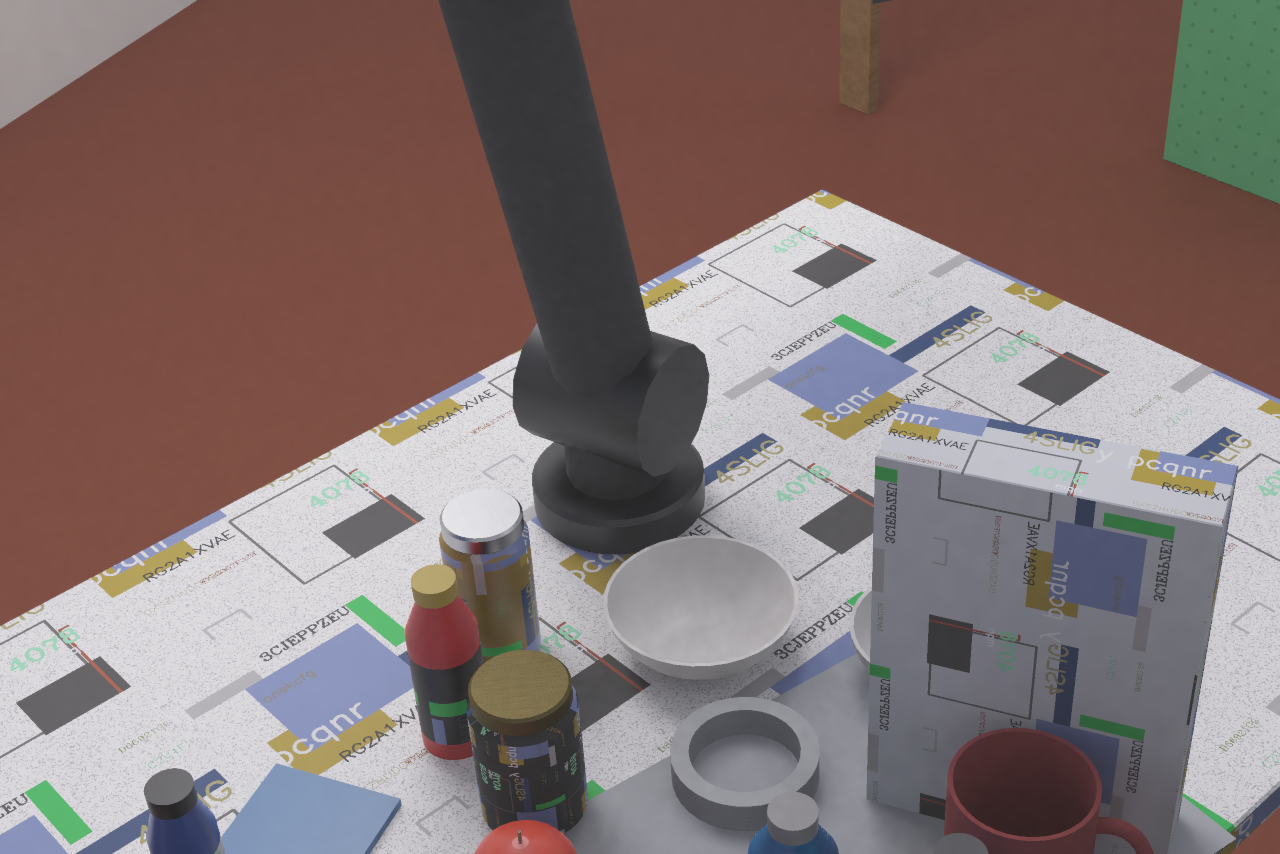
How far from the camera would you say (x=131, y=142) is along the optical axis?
163.98 inches

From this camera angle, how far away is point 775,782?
129.0 cm

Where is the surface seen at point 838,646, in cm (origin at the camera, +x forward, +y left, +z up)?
(139.5, -14.6, -16.2)

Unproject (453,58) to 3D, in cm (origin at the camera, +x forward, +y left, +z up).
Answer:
(442.0, 43.5, 86.0)

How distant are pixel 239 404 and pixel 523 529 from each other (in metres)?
2.09

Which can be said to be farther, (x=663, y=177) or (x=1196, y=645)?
(x=663, y=177)

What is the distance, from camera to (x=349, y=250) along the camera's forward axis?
12.278 ft

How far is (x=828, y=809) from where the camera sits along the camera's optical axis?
1.27 m

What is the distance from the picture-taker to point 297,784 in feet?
4.28

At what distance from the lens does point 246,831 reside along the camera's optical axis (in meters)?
1.27

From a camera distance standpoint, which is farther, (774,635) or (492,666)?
(774,635)

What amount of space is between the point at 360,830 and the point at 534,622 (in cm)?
20.4

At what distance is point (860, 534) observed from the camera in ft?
4.91

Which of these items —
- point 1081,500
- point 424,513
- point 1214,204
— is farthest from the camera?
point 1214,204

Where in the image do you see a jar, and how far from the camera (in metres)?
(492, 568), 1.325 metres

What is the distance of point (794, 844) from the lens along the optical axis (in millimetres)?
1100

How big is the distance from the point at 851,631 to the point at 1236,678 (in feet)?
0.91

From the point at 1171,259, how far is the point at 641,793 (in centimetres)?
254.0
